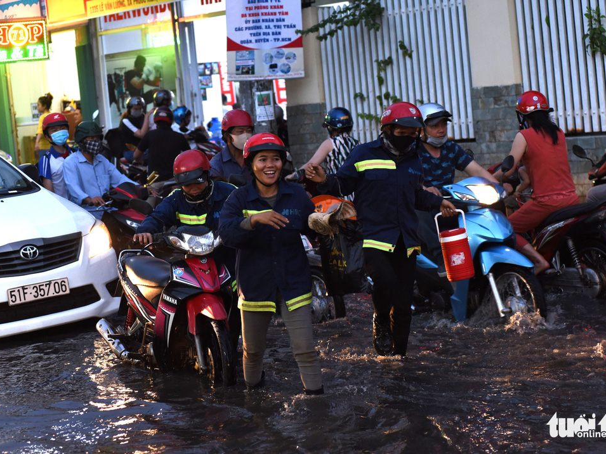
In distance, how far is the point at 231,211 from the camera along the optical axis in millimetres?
5190

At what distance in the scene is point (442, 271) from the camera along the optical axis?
714 centimetres

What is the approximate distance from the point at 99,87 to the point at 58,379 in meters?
14.0

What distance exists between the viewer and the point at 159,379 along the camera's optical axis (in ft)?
20.1

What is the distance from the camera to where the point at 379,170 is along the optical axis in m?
5.90

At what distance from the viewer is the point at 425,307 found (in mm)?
7417

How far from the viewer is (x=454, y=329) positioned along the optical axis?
23.0 feet

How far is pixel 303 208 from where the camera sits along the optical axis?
5250 millimetres

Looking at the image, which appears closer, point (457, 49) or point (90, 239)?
point (90, 239)

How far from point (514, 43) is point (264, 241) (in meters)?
7.71

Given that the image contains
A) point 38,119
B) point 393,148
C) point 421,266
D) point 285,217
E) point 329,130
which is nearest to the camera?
point 285,217

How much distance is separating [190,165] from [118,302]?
7.96 feet

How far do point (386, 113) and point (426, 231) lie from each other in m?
1.62

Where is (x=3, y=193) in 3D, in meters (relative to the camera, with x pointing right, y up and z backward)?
(-2.85, 0.32, -8.21)

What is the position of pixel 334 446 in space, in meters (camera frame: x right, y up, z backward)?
(0.17, -1.15, -4.51)

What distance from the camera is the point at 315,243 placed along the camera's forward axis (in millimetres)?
8610

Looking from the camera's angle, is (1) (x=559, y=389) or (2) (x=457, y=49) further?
(2) (x=457, y=49)

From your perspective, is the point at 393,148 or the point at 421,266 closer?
the point at 393,148

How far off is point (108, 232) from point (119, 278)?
160cm

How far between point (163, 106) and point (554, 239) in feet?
20.3

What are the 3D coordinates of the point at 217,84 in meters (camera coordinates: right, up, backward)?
(-1.76, 2.94, -17.71)

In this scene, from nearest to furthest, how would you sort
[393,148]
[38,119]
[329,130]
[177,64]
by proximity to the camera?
[393,148] → [329,130] → [177,64] → [38,119]

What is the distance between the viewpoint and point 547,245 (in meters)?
7.61
